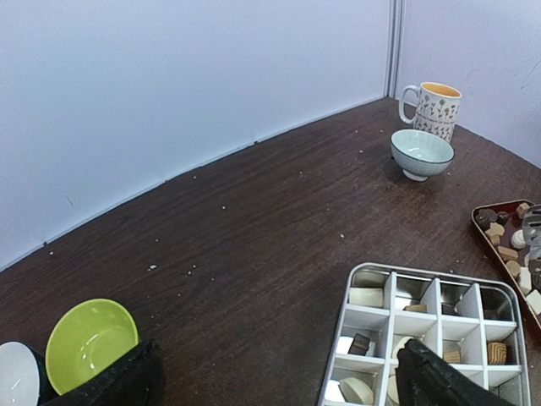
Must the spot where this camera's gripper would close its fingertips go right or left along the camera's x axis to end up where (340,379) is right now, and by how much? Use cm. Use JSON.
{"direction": "right", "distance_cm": 5.4}

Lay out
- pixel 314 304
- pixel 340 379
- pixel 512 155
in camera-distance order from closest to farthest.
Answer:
pixel 340 379 → pixel 314 304 → pixel 512 155

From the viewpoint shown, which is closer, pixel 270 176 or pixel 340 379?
pixel 340 379

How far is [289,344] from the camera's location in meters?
0.26

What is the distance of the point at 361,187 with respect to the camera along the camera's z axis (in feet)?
1.44

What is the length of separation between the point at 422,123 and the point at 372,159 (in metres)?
0.14

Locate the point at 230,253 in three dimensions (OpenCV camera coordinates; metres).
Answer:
(-0.060, 0.053, 0.356)

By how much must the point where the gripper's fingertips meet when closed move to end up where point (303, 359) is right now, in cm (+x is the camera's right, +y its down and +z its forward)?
(2.3, 9.0, 15.5)

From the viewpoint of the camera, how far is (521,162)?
0.48 meters

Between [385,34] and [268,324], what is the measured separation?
31.34 inches

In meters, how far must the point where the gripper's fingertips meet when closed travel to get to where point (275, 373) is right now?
0.18

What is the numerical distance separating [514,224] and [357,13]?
0.59 m

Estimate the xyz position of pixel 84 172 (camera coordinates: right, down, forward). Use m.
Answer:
(-0.332, -0.066, 0.408)

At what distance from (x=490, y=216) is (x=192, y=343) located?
16.86 inches

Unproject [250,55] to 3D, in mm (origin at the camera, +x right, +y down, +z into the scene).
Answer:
(-52, -299, 488)

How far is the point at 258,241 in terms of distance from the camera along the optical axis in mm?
368

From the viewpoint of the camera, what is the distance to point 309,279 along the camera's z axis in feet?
1.05

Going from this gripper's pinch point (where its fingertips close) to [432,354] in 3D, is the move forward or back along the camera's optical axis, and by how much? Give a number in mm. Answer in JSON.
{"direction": "back", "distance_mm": 17}

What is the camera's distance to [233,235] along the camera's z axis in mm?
379

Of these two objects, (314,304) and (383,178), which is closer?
(314,304)

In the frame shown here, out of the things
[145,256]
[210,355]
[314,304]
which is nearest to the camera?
[210,355]

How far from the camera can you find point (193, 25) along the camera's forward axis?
1.302 feet

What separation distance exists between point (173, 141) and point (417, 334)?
48.0 centimetres

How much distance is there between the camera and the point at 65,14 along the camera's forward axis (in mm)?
265

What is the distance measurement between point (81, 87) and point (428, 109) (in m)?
0.61

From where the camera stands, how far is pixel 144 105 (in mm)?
421

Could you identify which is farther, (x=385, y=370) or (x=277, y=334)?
(x=277, y=334)
